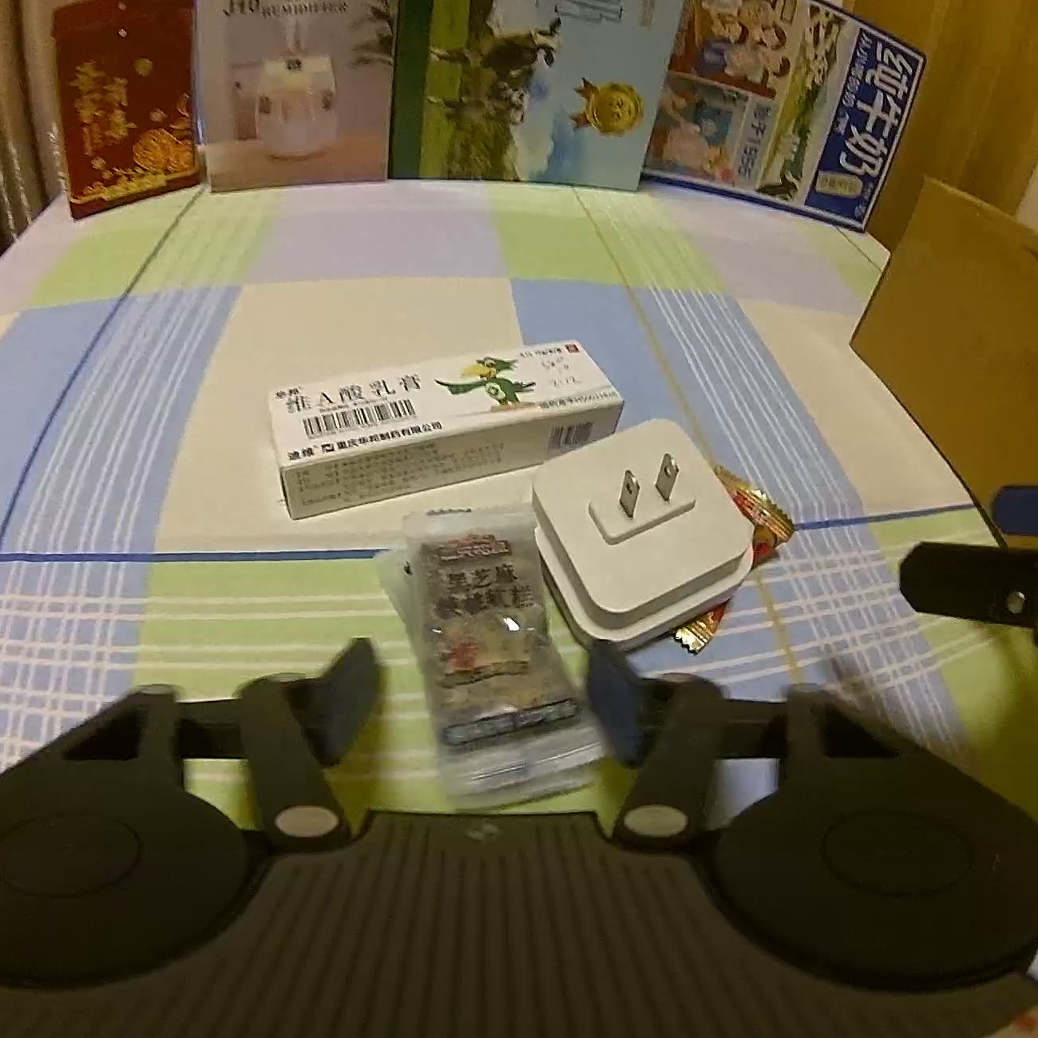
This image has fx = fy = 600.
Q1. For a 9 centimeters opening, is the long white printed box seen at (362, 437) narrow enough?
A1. Yep

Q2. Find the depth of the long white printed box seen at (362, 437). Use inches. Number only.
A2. 7.4

